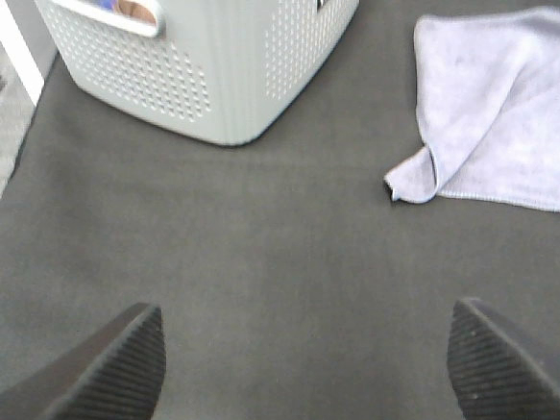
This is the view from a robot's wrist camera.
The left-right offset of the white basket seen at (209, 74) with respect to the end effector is 0.076 metres to the left.
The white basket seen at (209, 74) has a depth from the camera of 0.402 metres.
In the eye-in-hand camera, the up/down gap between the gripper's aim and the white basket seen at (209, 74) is 0.037 metres up.
